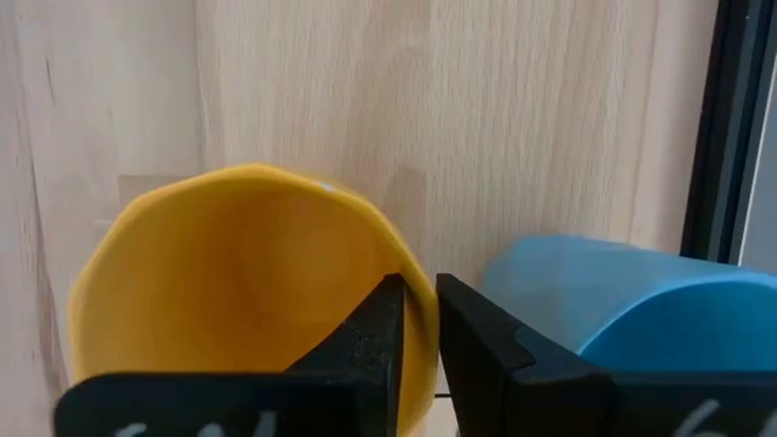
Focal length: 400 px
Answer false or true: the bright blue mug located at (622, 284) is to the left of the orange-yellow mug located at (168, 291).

False.

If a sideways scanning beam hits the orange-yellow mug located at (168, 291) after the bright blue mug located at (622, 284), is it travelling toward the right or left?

Left.

